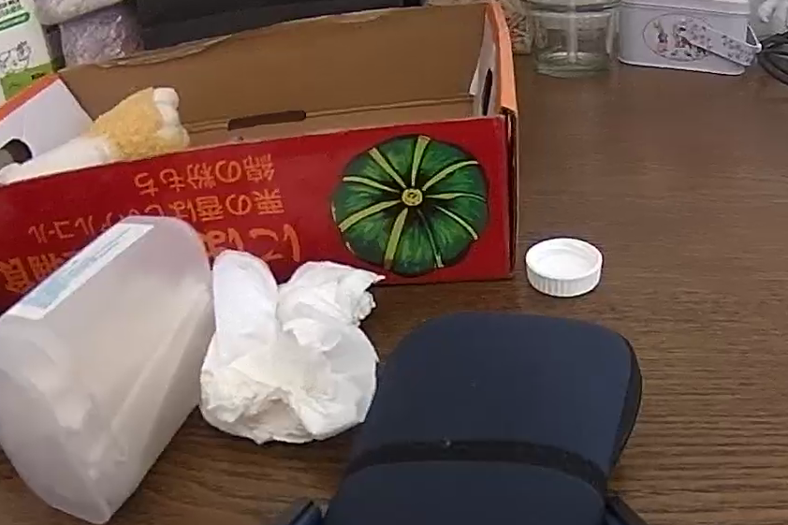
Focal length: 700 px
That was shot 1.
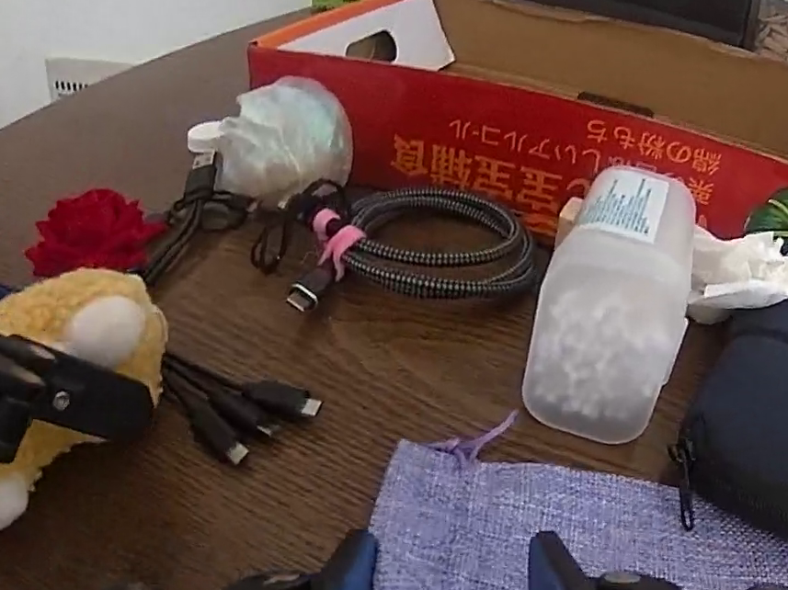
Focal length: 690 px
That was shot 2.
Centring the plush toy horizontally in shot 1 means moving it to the right.
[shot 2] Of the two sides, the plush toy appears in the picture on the left.
